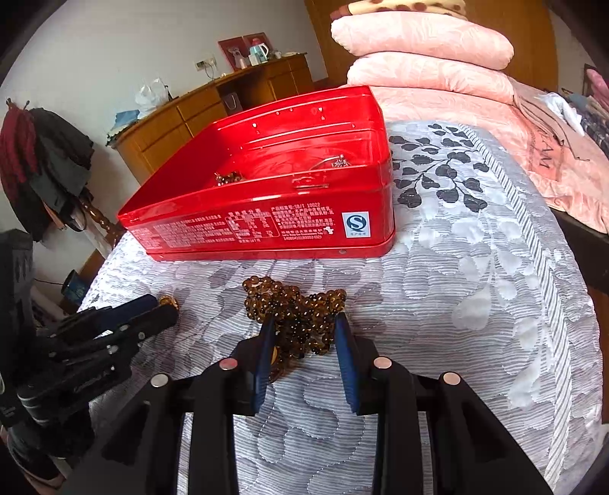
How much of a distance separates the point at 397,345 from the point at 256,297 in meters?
0.084

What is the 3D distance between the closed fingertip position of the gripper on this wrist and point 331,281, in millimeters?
34

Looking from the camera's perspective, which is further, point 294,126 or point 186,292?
point 294,126

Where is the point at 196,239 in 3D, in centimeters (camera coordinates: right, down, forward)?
(-8.4, -1.6, 17.0)

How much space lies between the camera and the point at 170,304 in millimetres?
155

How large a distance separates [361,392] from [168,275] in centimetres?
20.2

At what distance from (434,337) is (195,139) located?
1.173 feet

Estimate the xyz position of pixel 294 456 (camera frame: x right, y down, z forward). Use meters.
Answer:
(-0.005, 0.097, 0.086)

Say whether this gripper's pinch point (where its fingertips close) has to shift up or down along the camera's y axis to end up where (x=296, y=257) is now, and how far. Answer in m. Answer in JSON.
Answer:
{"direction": "up", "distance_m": 0.038}

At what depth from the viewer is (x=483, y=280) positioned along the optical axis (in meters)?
0.115

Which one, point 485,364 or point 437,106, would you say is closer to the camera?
point 485,364

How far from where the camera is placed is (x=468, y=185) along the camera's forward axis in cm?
16.8

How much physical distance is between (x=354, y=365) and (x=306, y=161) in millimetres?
241

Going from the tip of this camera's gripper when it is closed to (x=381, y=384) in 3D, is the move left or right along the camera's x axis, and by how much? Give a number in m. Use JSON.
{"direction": "right", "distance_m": 0.025}

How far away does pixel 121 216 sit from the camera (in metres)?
0.170

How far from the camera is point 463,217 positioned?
0.487ft

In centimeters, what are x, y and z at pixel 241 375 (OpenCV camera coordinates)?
(-2.2, 4.1, 7.3)

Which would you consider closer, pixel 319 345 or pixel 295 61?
pixel 319 345

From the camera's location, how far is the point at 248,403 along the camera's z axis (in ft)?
0.203

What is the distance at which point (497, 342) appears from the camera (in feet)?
0.293

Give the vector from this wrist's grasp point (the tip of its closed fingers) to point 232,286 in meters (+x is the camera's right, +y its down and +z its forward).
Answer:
(-0.055, -0.016, 0.040)

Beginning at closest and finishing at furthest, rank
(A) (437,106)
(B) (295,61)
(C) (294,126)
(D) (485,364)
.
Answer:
(D) (485,364)
(C) (294,126)
(A) (437,106)
(B) (295,61)

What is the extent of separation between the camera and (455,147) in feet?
0.689

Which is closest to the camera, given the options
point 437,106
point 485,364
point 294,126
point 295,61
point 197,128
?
point 485,364

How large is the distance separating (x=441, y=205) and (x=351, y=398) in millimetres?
161

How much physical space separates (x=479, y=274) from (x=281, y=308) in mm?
125

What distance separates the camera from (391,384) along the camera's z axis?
63 millimetres
